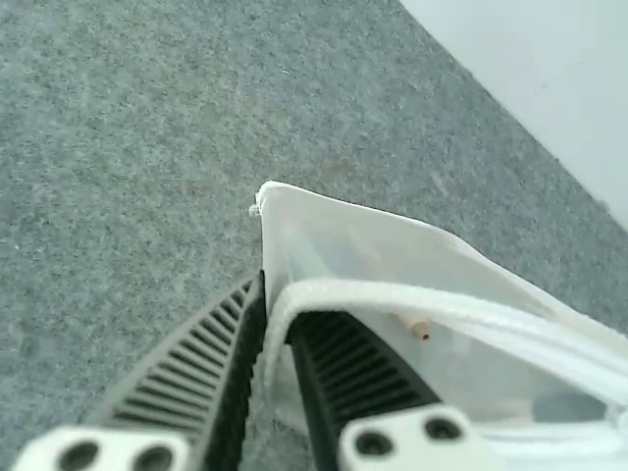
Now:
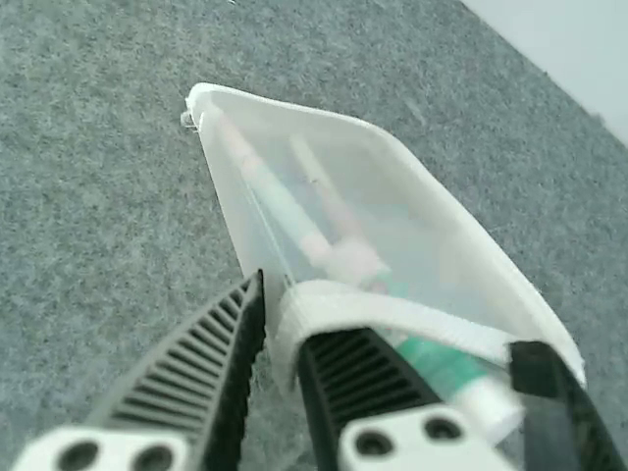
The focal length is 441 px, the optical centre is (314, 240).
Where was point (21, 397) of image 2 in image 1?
[61, 413]
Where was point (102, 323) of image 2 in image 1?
[141, 350]
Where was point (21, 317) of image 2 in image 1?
[71, 337]
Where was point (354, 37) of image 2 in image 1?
[389, 112]
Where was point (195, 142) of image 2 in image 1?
[242, 192]
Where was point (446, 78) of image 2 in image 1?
[468, 155]
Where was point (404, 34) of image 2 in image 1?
[433, 114]
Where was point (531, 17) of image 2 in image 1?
[548, 109]
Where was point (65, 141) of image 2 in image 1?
[130, 181]
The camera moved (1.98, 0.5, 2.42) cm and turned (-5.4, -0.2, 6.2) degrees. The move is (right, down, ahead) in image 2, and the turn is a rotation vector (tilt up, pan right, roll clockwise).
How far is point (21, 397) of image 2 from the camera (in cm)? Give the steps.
Same point in image 1: (61, 413)
Lens distortion: small
With the camera's turn undone = (61, 413) rotated by (5.4, 0.2, -6.2) degrees = (89, 391)
Parallax in x = 89 - 21 = 68 px
Pixels from centre = 89 - 314 = -225 px
Depth = (focal length * move right - pixels from centre * move ahead) / parallax = (441 * 1.98 - (-225) * 2.42) / 68 = (873.18 - (-544.5)) / 68 = 1417.68 / 68 = 20.8 cm
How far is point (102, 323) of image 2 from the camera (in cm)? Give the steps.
Same point in image 1: (141, 350)
Lens distortion: small
With the camera's turn undone = (141, 350) rotated by (5.4, 0.2, -6.2) degrees = (157, 324)
Parallax in x = 157 - 102 = 55 px
Pixels from centre = 157 - 314 = -157 px
Depth = (focal length * move right - pixels from centre * move ahead) / parallax = (441 * 1.98 - (-157) * 2.42) / 55 = (873.18 - (-379.94)) / 55 = 1253.12 / 55 = 22.8 cm
